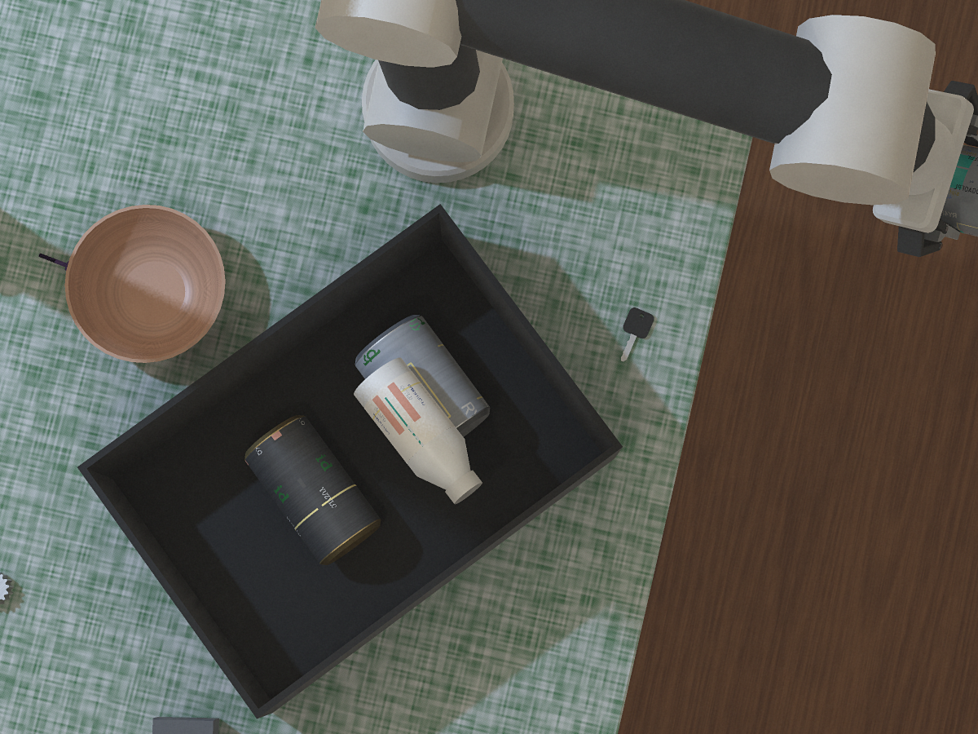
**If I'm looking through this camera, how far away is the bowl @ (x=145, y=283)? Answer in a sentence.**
It's roughly 1.82 m from the lens.

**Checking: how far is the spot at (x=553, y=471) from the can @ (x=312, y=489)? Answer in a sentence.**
It's about 0.22 m.

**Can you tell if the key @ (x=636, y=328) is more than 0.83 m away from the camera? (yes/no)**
yes

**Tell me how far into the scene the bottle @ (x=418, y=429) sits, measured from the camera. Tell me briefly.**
Approximately 1.68 m.

